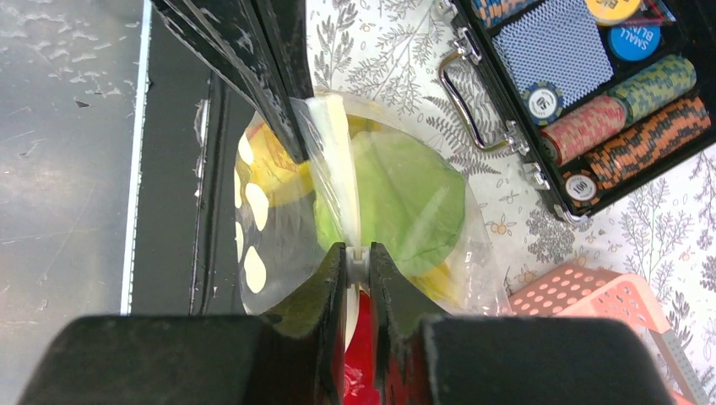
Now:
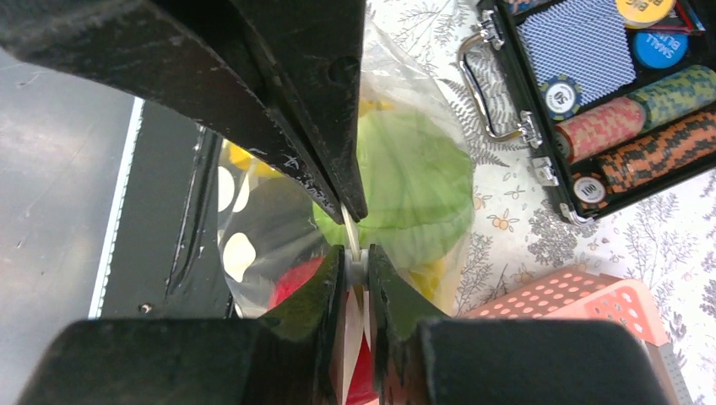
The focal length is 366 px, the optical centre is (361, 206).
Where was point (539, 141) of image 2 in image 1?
[527, 148]
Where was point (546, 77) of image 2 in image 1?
[527, 84]
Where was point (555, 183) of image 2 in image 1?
[546, 187]
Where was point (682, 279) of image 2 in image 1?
[680, 259]
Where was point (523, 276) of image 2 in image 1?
[527, 276]
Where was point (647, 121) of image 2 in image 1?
[628, 116]
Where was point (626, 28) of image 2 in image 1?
[599, 26]
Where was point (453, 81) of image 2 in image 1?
[437, 97]
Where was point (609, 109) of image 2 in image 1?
[590, 109]
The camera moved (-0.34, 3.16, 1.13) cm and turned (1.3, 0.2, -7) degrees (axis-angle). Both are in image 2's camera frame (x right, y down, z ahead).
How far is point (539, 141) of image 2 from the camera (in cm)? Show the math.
Match in image 1: (527, 148)
Lens distortion: small
Corrected for the turn = (527, 148) rotated by (-1.3, -0.2, 7) degrees = (530, 177)
Disparity in y = 177 − 141 = 36 px
Pixels from centre = 177 − 206 = -29 px
Depth = (focal length × move down − pixels from centre × move ahead) ÷ disparity = (366 × 3.16 − (-29) × 1.13) ÷ 36 = (1156.56 − (-32.77)) ÷ 36 = 1189.33 ÷ 36 = 33.0 cm
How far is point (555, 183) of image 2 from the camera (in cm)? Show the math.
Match in image 1: (546, 187)
Lens distortion: small
Corrected for the turn = (546, 187) rotated by (-1.3, -0.2, 7) degrees = (545, 218)
Disparity in y = 218 − 183 = 35 px
Pixels from centre = 218 − 206 = 12 px
Depth = (focal length × move down − pixels from centre × move ahead) ÷ disparity = (366 × 3.16 − 12 × 1.13) ÷ 35 = (1156.56 − 13.56) ÷ 35 = 1143 ÷ 35 = 32.7 cm
